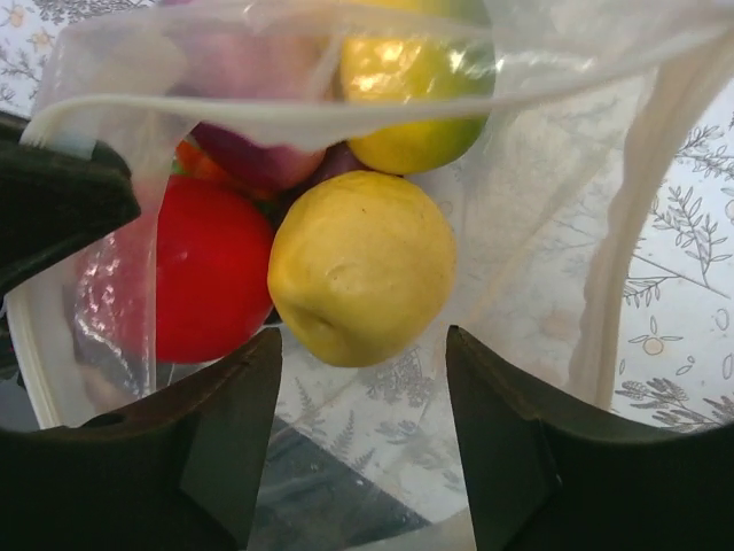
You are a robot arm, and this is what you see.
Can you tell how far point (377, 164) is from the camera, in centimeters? 18.4 centimeters.
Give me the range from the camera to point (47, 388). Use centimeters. 11.2 centimeters.
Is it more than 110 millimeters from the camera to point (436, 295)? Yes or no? Yes.
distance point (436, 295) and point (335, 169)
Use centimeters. 7.4 centimeters.
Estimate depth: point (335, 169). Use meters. 0.199 meters.
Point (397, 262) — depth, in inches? 6.1 inches.
